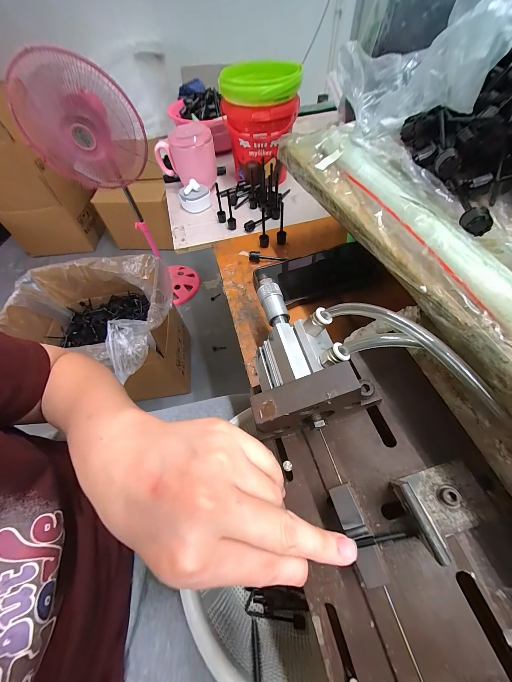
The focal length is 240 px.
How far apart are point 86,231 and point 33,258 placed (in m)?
0.393

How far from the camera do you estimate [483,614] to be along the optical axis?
137 mm

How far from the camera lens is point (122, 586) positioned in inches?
10.52

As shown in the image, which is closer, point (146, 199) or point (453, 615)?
point (453, 615)

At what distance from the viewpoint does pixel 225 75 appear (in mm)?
363

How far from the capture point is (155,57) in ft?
3.419

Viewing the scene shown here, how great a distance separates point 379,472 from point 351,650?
0.334ft

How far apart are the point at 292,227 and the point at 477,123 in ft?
0.808

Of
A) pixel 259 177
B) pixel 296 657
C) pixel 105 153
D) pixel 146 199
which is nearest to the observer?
pixel 296 657

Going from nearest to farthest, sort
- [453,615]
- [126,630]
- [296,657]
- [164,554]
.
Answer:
1. [164,554]
2. [453,615]
3. [126,630]
4. [296,657]

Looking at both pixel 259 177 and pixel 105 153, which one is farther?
pixel 105 153

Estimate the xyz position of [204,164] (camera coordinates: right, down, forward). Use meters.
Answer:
(-0.098, -0.334, 0.460)

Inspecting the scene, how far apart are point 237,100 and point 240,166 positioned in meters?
0.102

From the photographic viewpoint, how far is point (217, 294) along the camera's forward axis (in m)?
1.288

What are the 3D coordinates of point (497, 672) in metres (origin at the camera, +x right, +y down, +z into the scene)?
(0.126, 0.173, 0.127)

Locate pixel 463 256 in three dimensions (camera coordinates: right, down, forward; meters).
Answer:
(0.121, -0.049, 0.142)

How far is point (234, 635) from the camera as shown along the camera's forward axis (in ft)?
1.042

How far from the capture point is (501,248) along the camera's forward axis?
16.5 centimetres

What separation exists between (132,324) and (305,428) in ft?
1.810

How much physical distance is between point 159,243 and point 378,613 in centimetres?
163.9

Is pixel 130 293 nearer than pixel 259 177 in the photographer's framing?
No

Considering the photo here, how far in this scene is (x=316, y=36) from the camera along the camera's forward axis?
101.4 cm

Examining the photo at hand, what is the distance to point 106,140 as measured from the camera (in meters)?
0.745
